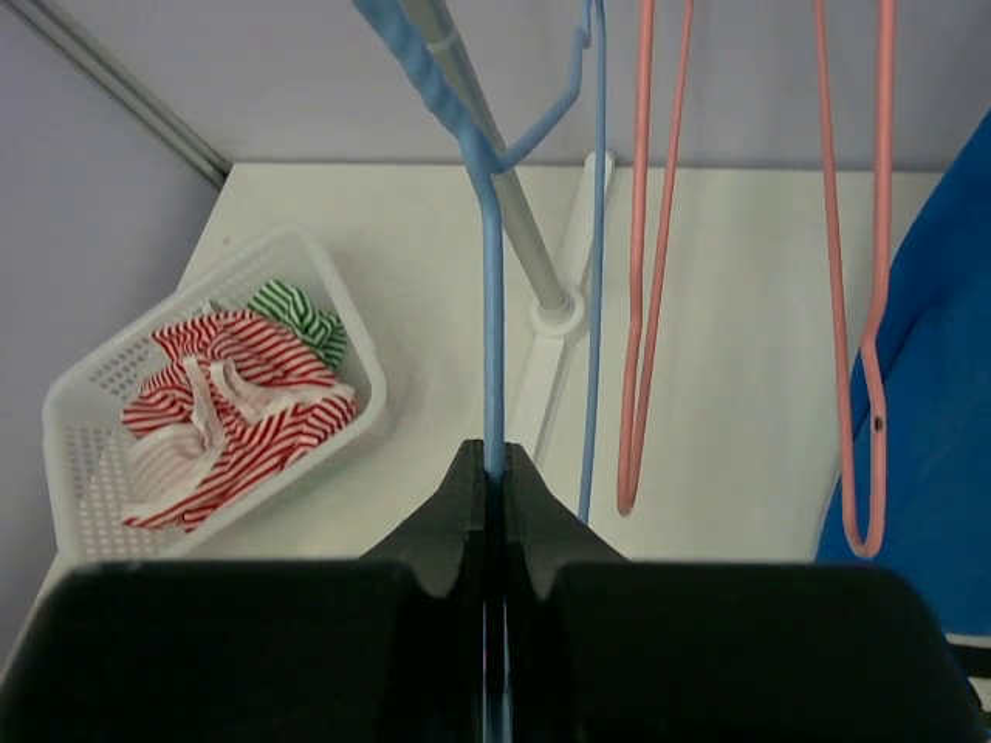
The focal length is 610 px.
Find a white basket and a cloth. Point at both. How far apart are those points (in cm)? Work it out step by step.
White basket: at (87, 441), depth ≈ 63.5 cm
Cloth: at (281, 302), depth ≈ 63.2 cm
Offset across the image ≈ 25.5 cm
Depth offset = 63.5 − 63.2 = 0.3 cm
Total distance = √(offset across the image² + depth offset²) = √(25.5² + 0.3²) = 25.5 cm
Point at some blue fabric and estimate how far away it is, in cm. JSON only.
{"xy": [934, 339], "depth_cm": 37.2}
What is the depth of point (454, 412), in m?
0.60
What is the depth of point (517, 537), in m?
0.09
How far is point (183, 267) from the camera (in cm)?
85.0
